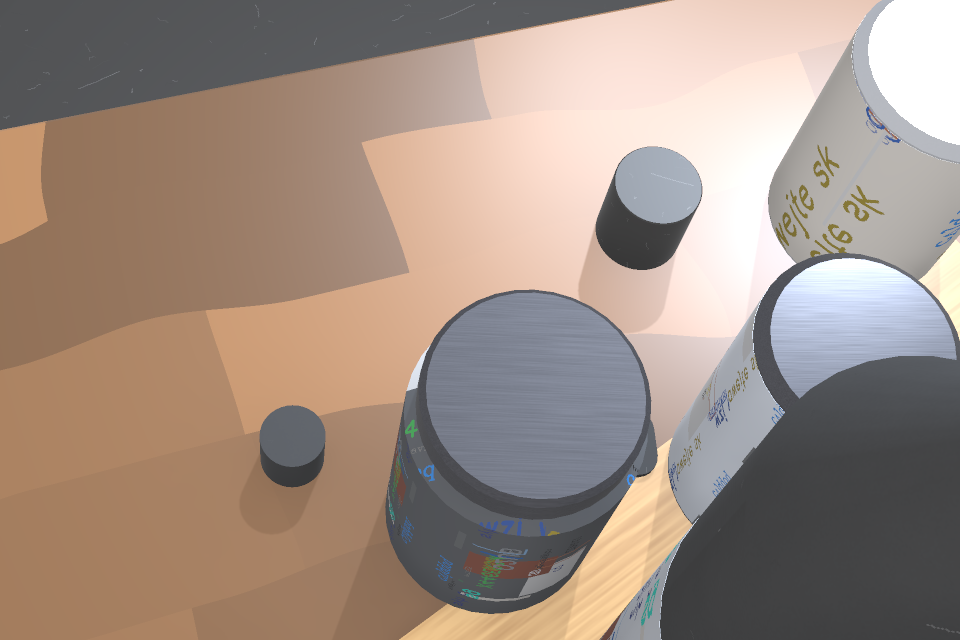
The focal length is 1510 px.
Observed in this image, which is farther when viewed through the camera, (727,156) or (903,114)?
(727,156)

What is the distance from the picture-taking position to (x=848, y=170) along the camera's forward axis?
54.3cm

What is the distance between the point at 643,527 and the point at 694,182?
5.21 inches

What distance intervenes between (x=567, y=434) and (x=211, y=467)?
0.542 ft

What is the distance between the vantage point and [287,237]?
589 millimetres

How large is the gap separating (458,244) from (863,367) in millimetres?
289

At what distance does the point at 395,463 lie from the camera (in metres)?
0.490

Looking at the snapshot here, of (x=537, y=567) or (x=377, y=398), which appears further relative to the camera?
(x=377, y=398)

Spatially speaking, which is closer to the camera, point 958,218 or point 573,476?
point 573,476

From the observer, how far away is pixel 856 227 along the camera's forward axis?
0.562m

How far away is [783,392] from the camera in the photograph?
44.9cm

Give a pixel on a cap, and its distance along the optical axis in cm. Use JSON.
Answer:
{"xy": [292, 446], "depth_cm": 53.0}

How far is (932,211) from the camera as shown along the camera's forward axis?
0.540m

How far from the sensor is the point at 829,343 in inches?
17.96

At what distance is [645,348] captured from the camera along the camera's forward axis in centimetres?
58.7

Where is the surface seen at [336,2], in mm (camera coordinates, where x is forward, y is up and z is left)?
(1598, 336, 152)

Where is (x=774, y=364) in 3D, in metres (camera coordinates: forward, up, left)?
(0.452, -0.013, -0.088)

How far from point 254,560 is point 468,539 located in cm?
10.9
